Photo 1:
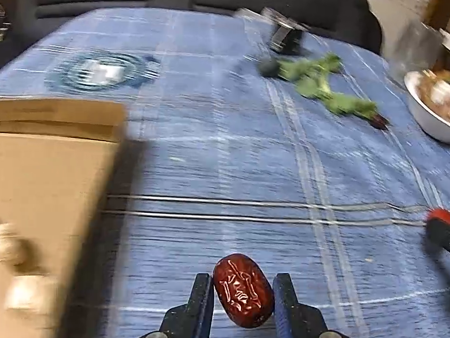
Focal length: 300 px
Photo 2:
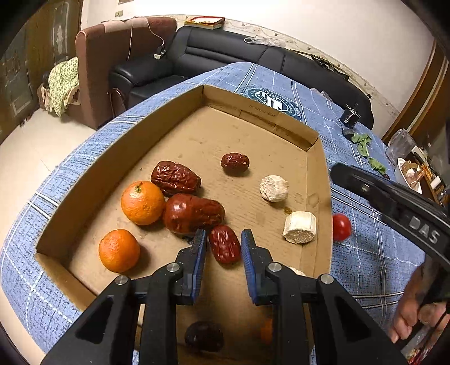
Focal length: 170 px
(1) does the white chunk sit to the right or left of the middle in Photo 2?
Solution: right
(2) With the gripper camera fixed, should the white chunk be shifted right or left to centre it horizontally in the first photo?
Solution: right
